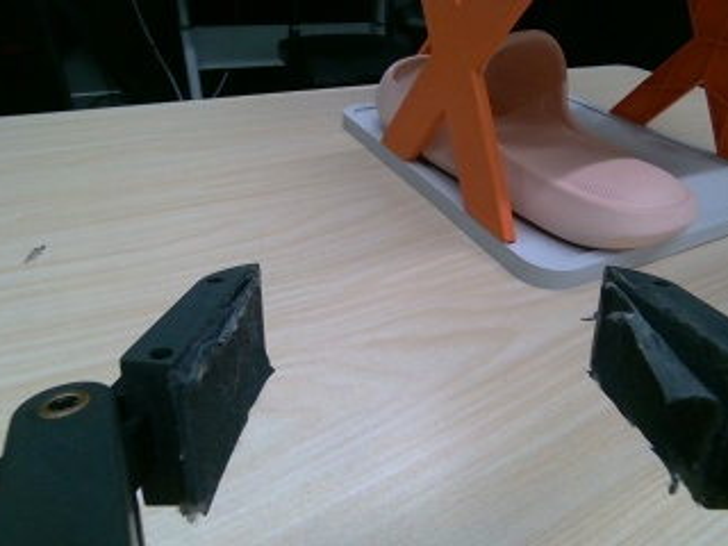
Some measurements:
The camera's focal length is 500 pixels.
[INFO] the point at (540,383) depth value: 20 cm
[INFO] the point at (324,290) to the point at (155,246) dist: 10 cm
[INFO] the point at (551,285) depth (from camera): 24 cm
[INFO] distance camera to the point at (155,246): 27 cm
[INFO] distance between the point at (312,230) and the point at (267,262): 4 cm
